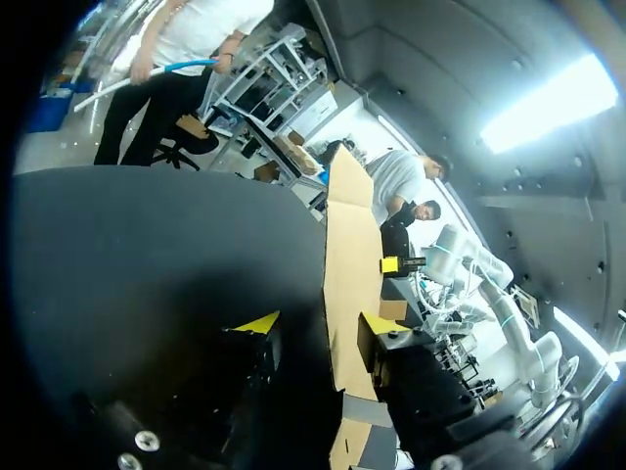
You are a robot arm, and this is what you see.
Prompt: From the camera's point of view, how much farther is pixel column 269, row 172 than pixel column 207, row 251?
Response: Around 68.6 inches

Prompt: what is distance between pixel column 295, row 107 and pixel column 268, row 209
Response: Around 134.7 inches

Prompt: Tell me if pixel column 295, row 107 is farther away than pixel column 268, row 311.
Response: Yes

